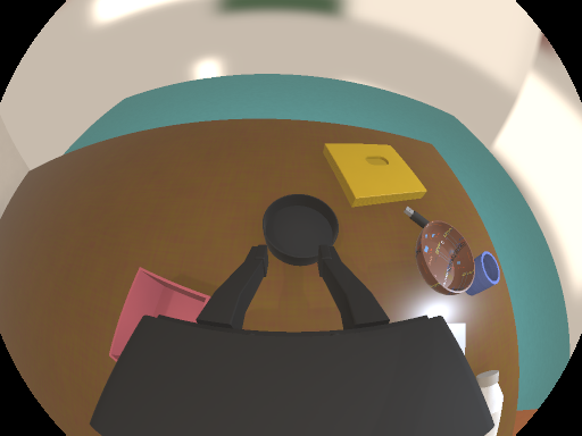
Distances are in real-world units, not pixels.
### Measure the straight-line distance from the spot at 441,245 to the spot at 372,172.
0.14 metres

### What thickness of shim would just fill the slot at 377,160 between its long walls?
0.02 metres

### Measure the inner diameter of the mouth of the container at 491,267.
0.04 metres

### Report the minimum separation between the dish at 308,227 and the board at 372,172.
0.04 metres

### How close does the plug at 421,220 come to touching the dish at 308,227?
0.11 metres

